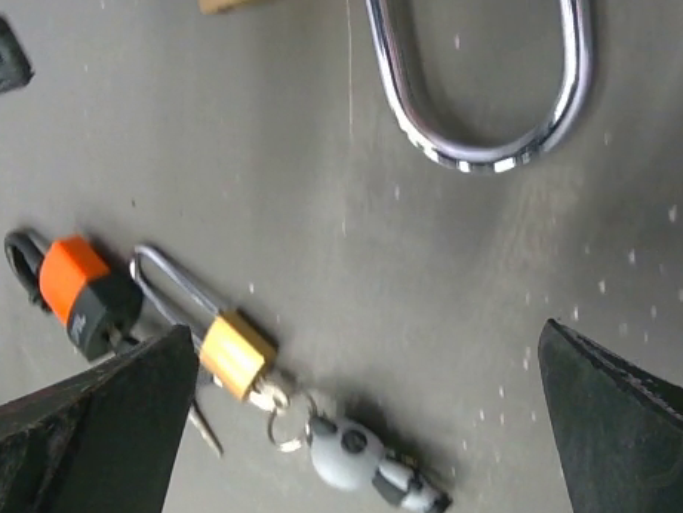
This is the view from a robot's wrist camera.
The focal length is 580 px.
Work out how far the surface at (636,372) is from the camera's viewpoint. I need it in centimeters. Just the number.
10.5
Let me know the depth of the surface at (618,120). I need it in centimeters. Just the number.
14.0
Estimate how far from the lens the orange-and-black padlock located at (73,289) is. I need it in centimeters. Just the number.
25.7
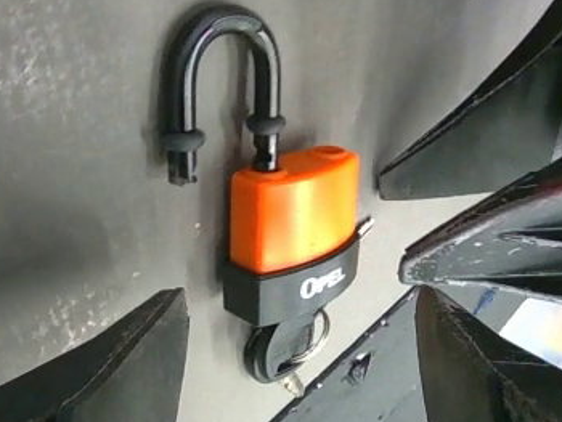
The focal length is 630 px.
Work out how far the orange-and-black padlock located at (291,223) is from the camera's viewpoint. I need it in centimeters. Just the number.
16.8
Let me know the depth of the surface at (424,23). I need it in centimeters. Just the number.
22.2
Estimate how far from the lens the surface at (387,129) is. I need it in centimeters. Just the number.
22.8
